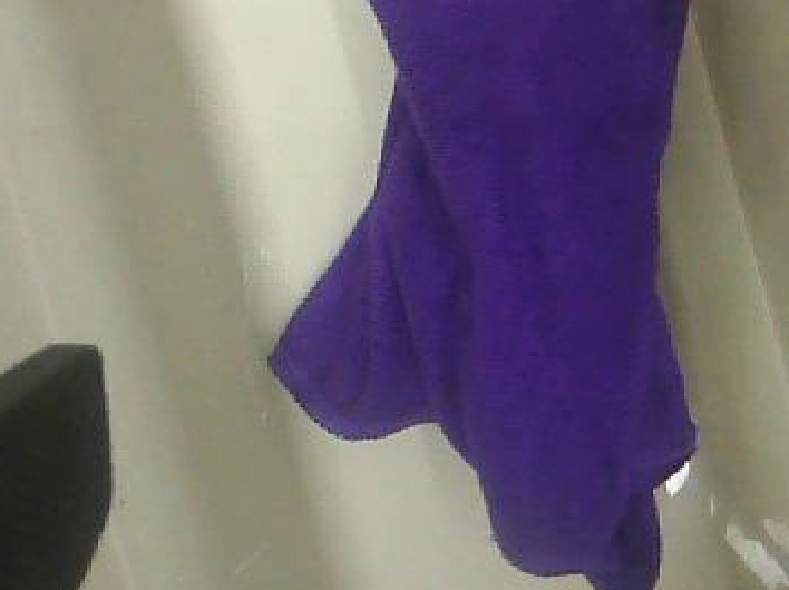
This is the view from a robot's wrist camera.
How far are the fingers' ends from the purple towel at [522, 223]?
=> I'd put it at 162 millimetres.
